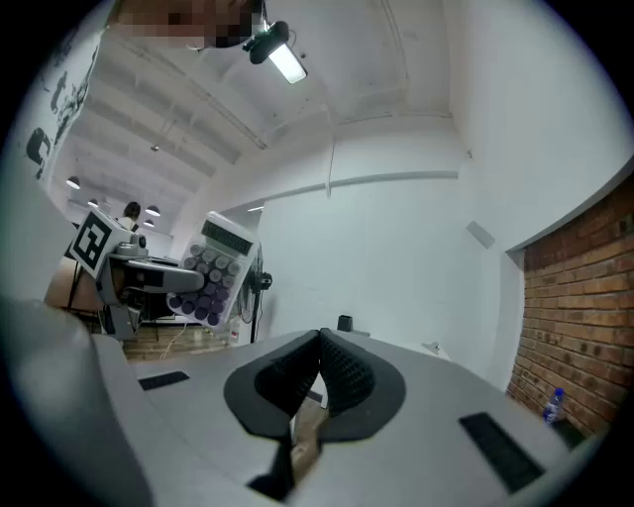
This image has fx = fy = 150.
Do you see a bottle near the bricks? Yes, there's one.
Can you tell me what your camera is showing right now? My camera shows a black two-fingered gripper in a white-walled room, with a big calculator-like object held up by another device on the left and a brick wall on the right.
How far back from the lens is the point located at column 344, row 323? 114 centimeters.
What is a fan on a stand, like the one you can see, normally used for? It moves air around to keep people cool.
